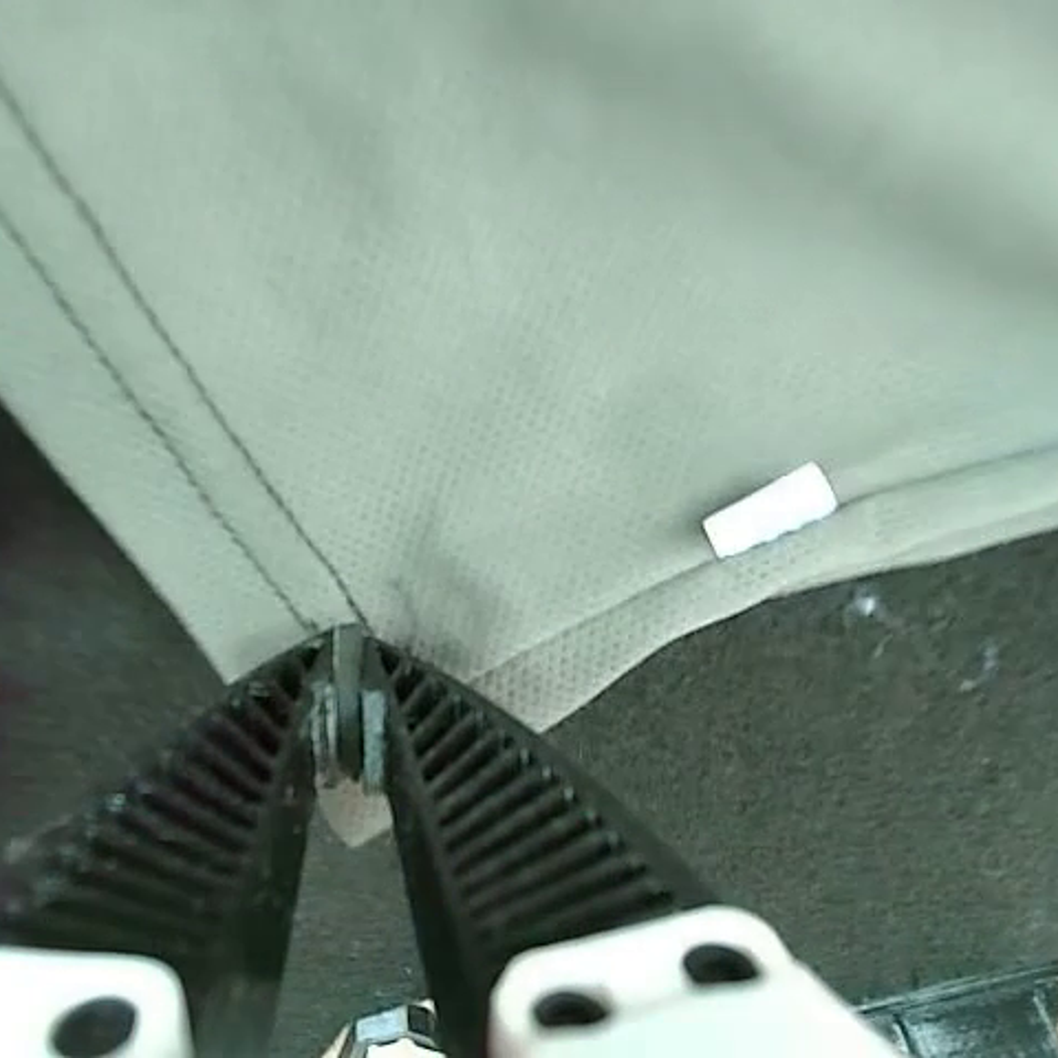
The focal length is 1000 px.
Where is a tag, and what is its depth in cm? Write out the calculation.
Position in the image: (772, 508)
Endpoints: (709, 543), (830, 483)
Span in the image = sqrt((830 - 709)**2 + (543 - 483)**2) = 135 px
Physical span ~ 1.9 cm
Depth = focal length * physical span / span in the image = 1000 * 1.9 / 135 = 14.1 cm
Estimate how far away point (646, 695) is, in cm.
16.6
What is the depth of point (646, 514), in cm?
14.1
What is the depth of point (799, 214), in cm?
13.0
